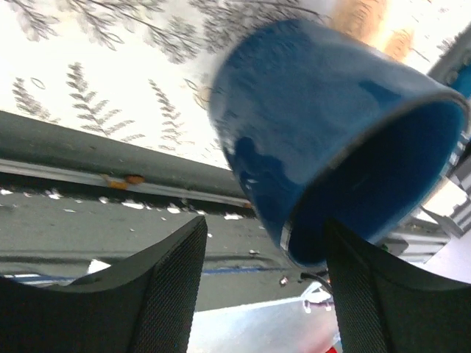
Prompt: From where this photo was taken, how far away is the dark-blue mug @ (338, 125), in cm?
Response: 9.4 centimetres

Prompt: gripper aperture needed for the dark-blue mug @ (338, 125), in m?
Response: 0.112 metres

